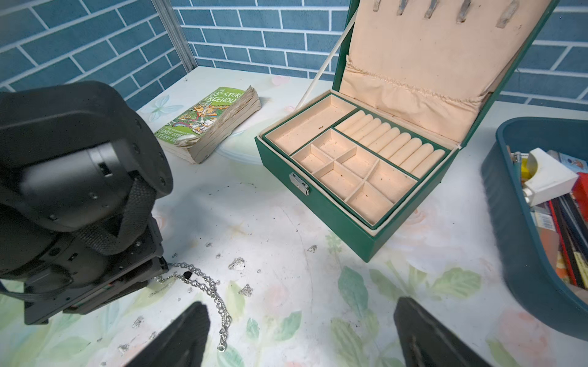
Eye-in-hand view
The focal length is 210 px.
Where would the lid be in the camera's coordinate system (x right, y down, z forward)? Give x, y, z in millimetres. (180, -160, 288)
